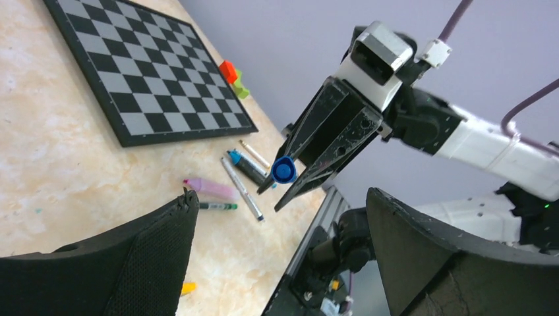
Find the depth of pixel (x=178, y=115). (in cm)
46.2 cm
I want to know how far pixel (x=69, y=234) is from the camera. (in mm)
277 mm
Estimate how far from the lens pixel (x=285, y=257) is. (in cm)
49.8 cm
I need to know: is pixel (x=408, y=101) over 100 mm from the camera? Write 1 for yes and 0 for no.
1
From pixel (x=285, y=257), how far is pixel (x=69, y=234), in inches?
12.7 in
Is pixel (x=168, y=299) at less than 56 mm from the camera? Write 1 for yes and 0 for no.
0
